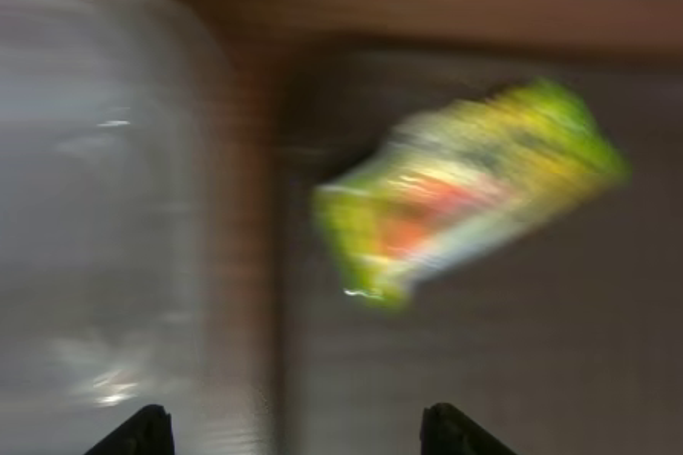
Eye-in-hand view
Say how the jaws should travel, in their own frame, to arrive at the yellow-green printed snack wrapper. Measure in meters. Right by 0.090 m, up by 0.007 m, forward by 0.157 m
